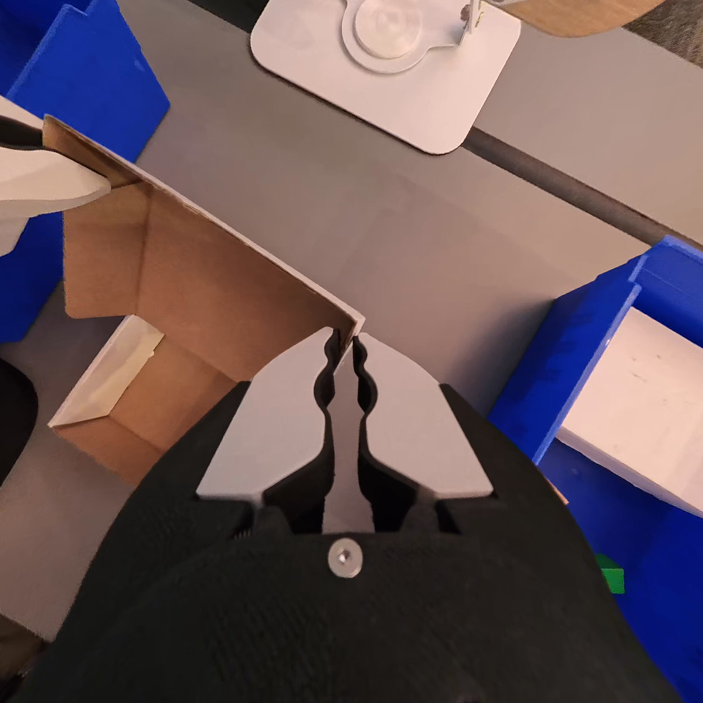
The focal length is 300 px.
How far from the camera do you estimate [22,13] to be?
0.265 metres

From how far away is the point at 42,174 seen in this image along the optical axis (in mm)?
119

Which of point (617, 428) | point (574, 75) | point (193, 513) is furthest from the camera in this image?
point (574, 75)

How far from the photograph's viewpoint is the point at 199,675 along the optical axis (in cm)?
3.9

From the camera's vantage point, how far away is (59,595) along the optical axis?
0.266 meters

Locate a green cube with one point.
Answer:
(612, 579)

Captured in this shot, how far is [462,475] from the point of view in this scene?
0.223 ft

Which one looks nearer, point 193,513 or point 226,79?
point 193,513

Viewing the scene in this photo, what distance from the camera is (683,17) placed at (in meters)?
1.035

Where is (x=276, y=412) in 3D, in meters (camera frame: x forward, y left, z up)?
(0.085, 0.021, -0.017)

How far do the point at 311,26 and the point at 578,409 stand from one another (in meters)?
0.413

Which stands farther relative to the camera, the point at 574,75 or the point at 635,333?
the point at 574,75

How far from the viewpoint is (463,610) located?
45 mm

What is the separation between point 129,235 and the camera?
0.175 meters

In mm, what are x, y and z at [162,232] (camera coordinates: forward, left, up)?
(178, 114, 72)

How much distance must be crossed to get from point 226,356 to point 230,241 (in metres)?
0.082

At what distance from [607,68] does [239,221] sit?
0.384 metres

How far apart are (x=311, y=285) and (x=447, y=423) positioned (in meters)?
0.084
